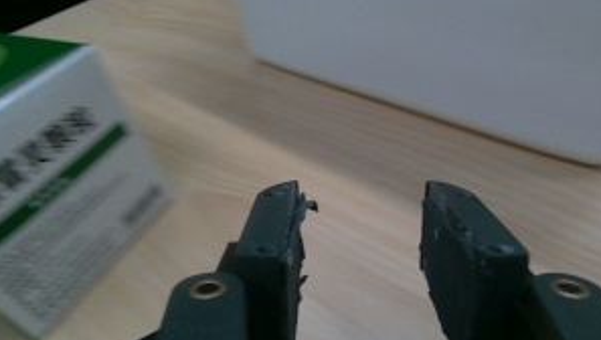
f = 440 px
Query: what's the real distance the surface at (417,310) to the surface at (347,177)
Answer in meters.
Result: 0.070 m
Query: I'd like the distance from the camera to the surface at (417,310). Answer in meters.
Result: 0.138 m
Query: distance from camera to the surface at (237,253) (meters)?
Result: 0.073 m
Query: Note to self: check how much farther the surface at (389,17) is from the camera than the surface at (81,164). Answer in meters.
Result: 0.035 m
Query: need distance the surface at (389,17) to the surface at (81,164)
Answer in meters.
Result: 0.132 m
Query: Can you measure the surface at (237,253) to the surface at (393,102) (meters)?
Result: 0.163 m
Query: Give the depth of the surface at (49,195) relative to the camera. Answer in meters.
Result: 0.144 m
